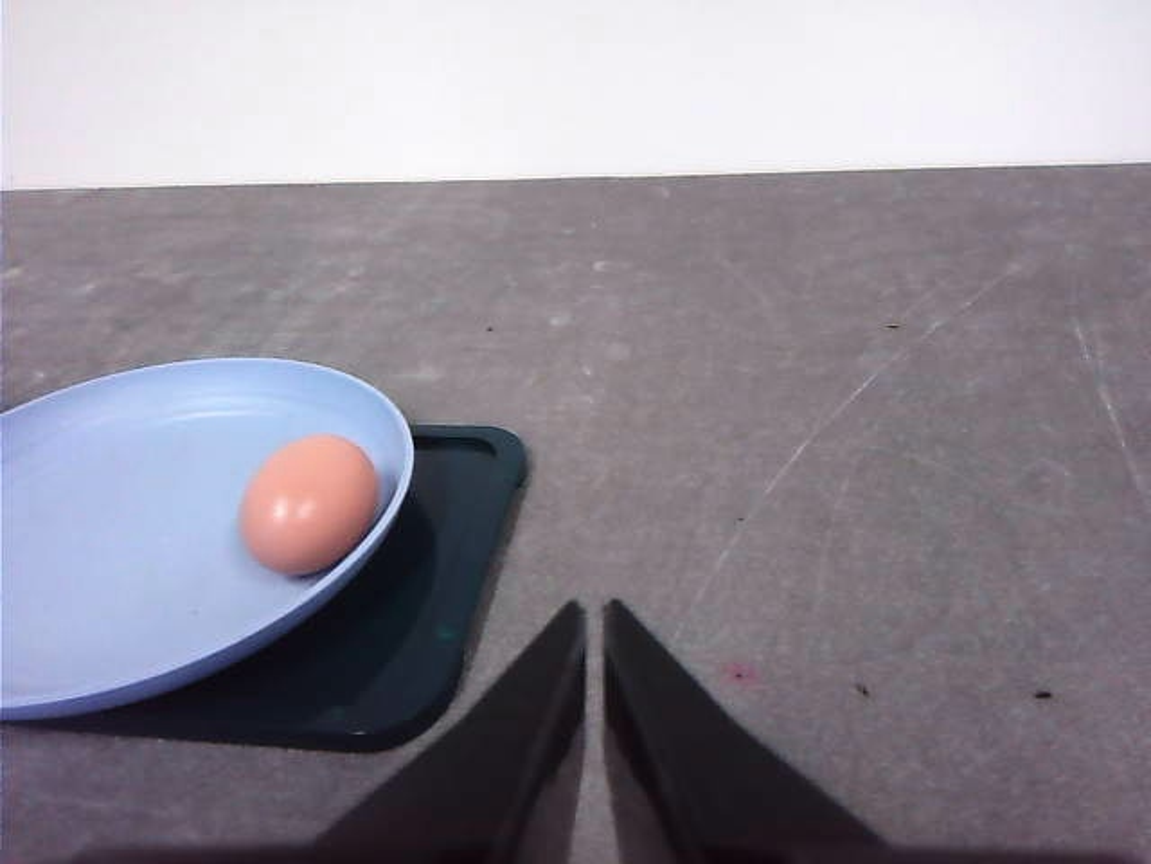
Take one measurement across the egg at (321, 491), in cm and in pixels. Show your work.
Physical size ≈ 5.1 cm
Opposite edges: (255, 558), (362, 451)
Apparent size = √((362 - 255)² + (558 - 451)²) = 151 px
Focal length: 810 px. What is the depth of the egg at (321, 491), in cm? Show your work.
Distance = focal length · physical size / apparent size = 810 · 5.1 / 151 = 27.4 cm
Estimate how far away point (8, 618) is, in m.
0.288
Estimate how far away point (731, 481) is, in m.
0.341
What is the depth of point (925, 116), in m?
0.650
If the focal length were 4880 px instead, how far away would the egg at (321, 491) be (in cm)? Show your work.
Distance = focal length · physical size / apparent size = 4880 · 5.1 / 151 = 164.8 cm
